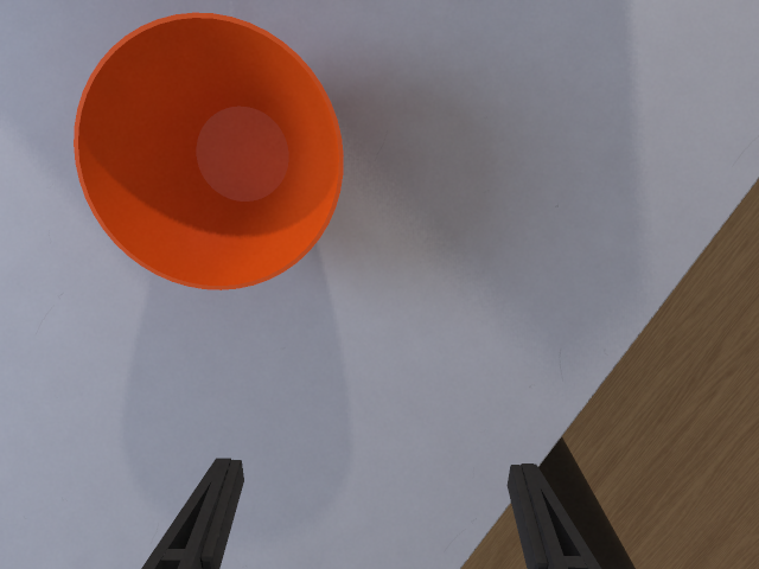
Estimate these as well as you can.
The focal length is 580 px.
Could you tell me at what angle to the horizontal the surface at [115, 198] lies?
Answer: 69°
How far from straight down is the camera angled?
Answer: 15°
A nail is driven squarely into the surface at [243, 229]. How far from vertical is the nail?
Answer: 55°
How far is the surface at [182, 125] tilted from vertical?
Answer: 37°
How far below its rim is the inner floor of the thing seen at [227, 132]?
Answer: 0.071 m
